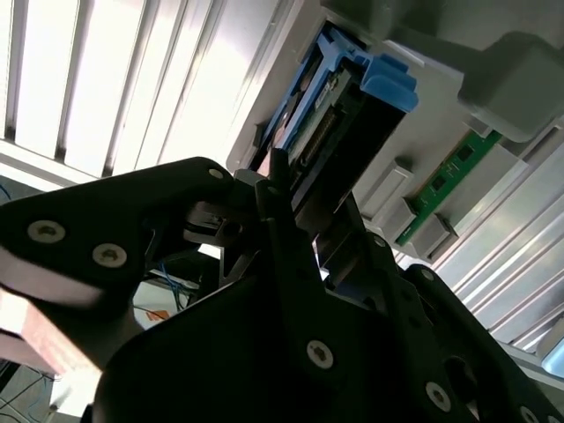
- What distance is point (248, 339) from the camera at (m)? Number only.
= 0.071
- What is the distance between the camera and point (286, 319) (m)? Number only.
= 0.069
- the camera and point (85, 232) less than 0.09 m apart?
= Yes.
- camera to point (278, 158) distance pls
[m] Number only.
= 0.140
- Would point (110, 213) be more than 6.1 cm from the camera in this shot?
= Yes.
